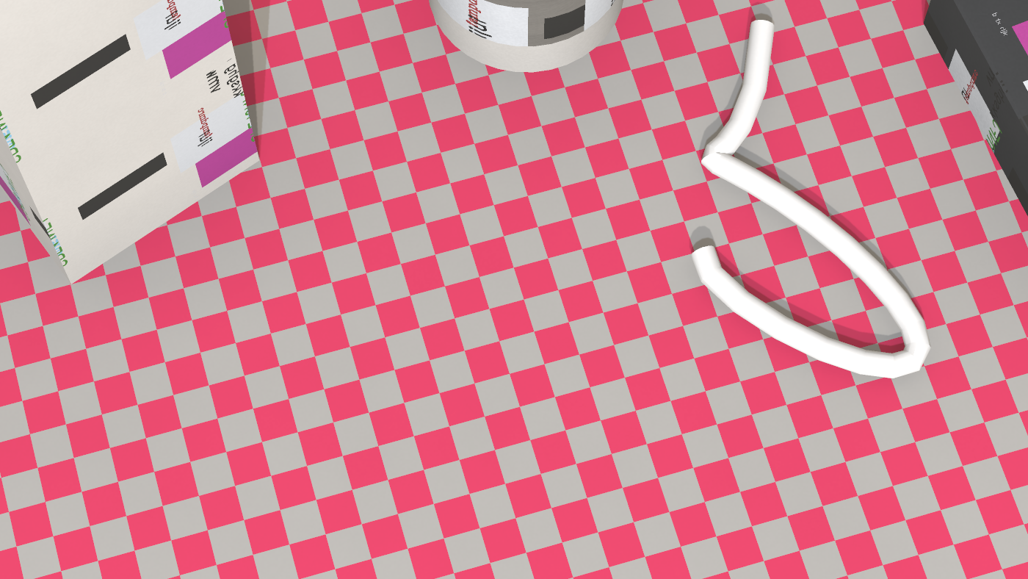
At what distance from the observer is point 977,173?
0.64 meters

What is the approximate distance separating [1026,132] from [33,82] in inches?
9.91

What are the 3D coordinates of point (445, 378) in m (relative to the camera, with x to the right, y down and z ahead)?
(-0.018, 0.023, 0.618)

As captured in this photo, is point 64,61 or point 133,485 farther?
point 133,485

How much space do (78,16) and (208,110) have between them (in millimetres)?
78

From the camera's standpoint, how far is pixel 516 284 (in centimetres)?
62.8

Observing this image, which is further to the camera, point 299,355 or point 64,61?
point 299,355

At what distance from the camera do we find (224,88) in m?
0.60

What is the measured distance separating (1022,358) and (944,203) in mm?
47

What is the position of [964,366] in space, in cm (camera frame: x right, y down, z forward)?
(11.7, 2.0, 61.9)

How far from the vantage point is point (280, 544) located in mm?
601

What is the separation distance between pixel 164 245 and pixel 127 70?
3.33 inches

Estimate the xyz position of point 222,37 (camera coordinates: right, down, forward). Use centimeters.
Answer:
(-7.0, -6.0, 57.5)

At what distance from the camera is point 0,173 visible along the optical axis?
2.010 ft

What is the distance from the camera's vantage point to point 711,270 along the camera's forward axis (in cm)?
62.2

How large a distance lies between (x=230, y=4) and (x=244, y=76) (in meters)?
0.02

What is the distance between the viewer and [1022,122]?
61.5 centimetres

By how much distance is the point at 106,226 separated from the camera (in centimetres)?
61.4

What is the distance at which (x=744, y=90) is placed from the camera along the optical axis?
64.3 cm

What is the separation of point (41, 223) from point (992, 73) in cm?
24.7

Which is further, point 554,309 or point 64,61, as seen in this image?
point 554,309
